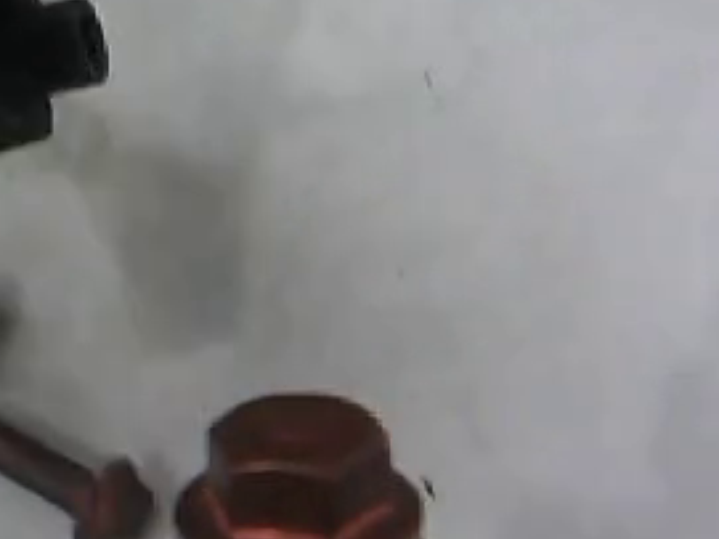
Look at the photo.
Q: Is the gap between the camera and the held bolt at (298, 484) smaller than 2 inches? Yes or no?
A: No.
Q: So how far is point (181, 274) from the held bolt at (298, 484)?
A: Looks like 7.7 inches.
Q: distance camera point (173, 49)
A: The depth is 11.9 inches.
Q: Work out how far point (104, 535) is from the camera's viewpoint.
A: Approximately 10.4 inches.
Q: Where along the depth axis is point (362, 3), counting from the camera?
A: 11.9 inches from the camera.
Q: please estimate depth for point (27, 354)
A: It's roughly 11.3 inches from the lens.
